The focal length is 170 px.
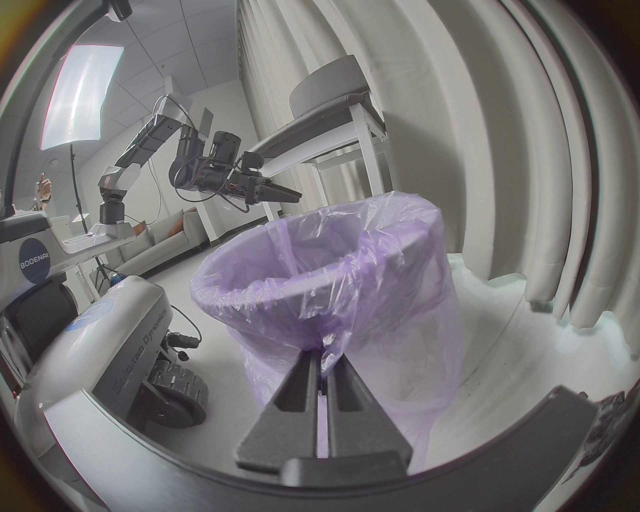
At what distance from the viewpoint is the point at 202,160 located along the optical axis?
277mm

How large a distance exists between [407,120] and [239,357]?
2.183 ft

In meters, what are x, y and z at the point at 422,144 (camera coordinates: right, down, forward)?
(0.244, -0.265, 0.327)

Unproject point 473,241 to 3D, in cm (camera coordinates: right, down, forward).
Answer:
(33.1, -3.4, 29.4)

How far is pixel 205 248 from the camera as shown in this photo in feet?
7.780

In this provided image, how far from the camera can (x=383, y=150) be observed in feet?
1.897

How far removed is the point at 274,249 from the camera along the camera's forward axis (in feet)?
0.789

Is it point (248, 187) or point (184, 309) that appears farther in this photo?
point (184, 309)

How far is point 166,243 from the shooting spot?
2.027m

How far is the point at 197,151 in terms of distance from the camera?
27.8 cm

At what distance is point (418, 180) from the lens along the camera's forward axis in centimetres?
37.3

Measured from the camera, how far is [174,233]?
2155 mm

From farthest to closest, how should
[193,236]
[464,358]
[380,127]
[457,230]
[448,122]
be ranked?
[193,236]
[380,127]
[457,230]
[448,122]
[464,358]

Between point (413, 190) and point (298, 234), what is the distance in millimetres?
332

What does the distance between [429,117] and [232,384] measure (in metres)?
0.702

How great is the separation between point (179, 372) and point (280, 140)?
521 mm

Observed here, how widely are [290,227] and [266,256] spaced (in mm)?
58

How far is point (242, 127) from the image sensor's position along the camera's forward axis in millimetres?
2309

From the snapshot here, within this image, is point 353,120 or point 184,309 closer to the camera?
point 353,120

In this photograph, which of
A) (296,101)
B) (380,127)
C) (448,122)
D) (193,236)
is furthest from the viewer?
(193,236)

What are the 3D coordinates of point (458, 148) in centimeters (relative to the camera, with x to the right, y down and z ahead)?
(30.0, -23.4, 27.0)

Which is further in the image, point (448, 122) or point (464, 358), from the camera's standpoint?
point (448, 122)

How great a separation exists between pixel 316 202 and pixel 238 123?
2508mm
